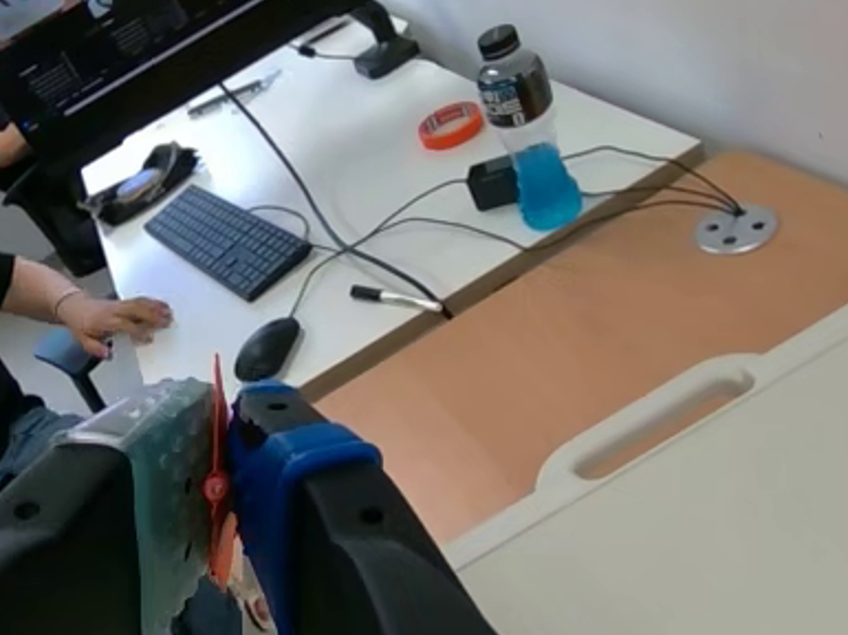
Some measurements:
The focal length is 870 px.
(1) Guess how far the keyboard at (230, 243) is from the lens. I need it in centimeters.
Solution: Looks like 124.8 cm.
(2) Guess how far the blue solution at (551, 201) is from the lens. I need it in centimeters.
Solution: Looks like 94.8 cm.
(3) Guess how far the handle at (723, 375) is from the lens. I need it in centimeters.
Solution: Looks like 45.4 cm.
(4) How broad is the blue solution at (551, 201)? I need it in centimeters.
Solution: Looks like 5.9 cm.
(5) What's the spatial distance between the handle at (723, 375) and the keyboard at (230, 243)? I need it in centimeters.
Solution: It's about 88.5 cm.
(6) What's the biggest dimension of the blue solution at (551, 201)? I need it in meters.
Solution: Estimated 0.092 m.
